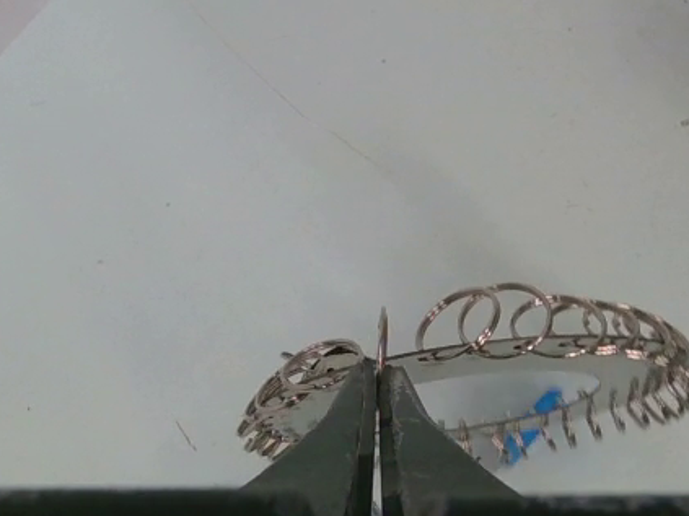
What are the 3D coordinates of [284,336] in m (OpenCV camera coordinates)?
(-0.036, 0.047, 0.385)

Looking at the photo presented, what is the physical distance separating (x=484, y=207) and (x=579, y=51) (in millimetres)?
104

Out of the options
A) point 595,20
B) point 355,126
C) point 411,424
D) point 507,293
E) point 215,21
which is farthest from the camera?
point 215,21

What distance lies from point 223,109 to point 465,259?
0.684 ft

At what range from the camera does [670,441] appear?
284mm

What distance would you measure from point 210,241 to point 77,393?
0.140 meters

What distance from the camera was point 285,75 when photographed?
1.443 ft

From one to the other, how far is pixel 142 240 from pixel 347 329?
173 mm

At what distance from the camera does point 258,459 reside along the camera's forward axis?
0.368 m

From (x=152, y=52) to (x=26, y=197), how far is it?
0.489 feet

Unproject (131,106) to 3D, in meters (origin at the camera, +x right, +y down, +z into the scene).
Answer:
(-0.158, -0.112, 0.492)

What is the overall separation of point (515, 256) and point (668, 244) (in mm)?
77

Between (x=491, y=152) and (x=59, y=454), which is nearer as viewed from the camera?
(x=491, y=152)

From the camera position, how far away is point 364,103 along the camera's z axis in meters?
0.408

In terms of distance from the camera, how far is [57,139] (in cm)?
51.6

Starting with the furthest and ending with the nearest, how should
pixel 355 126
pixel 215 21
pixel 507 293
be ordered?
1. pixel 215 21
2. pixel 355 126
3. pixel 507 293

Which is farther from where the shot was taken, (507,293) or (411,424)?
(507,293)

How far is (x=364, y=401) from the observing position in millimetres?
118

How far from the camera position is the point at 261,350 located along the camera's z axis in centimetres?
38.8

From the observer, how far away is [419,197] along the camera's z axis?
37.4cm

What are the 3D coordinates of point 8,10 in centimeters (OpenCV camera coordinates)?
(-27.9, -20.5, 56.1)

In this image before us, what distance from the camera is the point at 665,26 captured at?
343mm

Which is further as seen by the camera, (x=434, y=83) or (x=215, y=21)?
(x=215, y=21)
